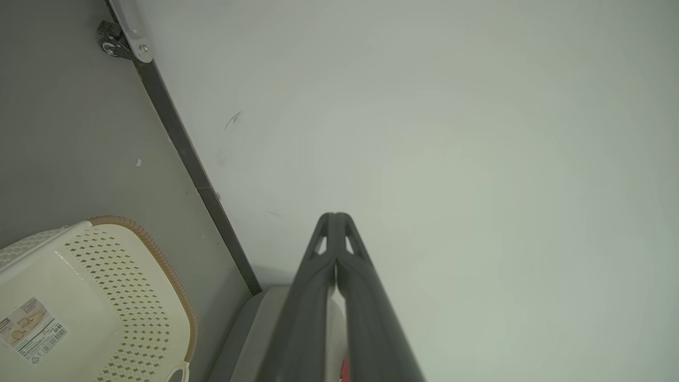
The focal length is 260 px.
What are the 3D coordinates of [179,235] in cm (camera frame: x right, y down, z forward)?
(-38.4, 12.0, 61.4)

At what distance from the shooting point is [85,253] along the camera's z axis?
0.36 meters

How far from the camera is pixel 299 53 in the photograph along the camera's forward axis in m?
0.48

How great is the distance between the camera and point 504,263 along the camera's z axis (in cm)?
67.9

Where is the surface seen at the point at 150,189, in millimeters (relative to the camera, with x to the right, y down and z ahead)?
(-403, 10, 543)

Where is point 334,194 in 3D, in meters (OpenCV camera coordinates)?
(-0.015, 0.024, 0.659)

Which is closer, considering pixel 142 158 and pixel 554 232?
pixel 142 158

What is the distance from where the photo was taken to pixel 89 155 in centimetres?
42.4

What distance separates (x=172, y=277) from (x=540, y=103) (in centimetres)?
72.4

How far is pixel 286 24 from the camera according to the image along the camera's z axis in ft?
1.50

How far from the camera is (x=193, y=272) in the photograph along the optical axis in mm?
650

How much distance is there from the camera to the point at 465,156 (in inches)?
22.38

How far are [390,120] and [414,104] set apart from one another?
5.6 cm

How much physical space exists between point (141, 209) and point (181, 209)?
0.362 ft

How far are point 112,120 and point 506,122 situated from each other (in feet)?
2.50

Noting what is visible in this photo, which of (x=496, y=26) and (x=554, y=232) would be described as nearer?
(x=496, y=26)

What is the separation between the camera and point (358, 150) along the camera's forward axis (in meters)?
0.58

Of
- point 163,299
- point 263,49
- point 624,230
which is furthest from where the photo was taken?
point 624,230

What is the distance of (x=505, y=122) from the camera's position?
51.8 centimetres

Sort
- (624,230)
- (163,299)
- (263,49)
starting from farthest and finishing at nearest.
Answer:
(624,230) → (263,49) → (163,299)

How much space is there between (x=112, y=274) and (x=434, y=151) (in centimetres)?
62.6

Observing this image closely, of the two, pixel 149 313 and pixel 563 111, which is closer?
pixel 149 313

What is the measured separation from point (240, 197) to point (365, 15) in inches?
20.31
